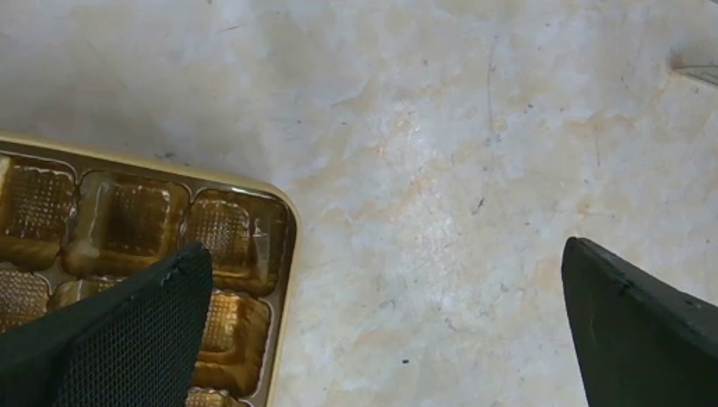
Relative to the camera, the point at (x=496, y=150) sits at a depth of 0.345 metres.
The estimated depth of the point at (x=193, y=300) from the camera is 0.137 metres.
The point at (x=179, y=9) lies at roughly 0.289 metres from the camera.
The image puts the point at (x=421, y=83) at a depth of 0.328 metres.
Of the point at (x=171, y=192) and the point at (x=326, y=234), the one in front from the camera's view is the point at (x=171, y=192).
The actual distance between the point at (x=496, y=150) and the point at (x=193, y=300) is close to 0.245 metres.
